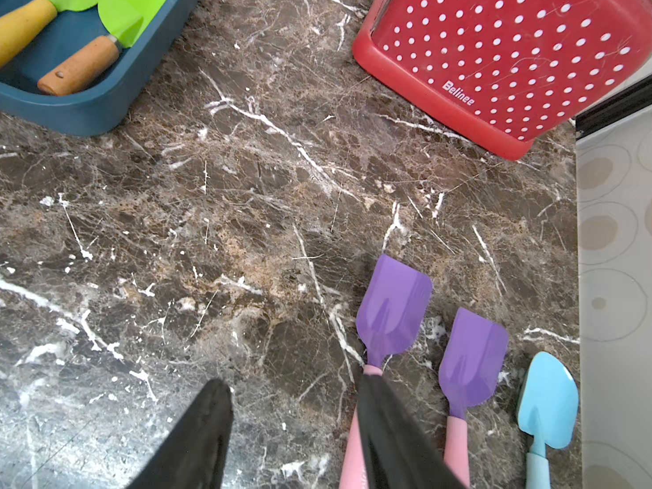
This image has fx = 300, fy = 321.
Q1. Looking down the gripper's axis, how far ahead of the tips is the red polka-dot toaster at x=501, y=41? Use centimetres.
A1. Roughly 29.3 cm ahead of the tips.

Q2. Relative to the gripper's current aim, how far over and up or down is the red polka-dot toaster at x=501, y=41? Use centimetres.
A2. About 21.1 cm to the right and 10.7 cm up.

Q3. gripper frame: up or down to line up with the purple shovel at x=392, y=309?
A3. For pointing at the purple shovel at x=392, y=309, the required vertical shift in gripper coordinates is down.

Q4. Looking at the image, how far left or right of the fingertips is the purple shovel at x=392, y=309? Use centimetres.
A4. My estimate is 9.6 cm to the right.

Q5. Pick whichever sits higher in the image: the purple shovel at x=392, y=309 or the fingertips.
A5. In the image, the purple shovel at x=392, y=309 appears higher than the fingertips.

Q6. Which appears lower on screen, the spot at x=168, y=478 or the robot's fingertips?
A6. The spot at x=168, y=478 is lower in the photo.

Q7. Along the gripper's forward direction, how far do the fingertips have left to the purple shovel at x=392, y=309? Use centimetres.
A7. The purple shovel at x=392, y=309 is 17.0 cm ahead.

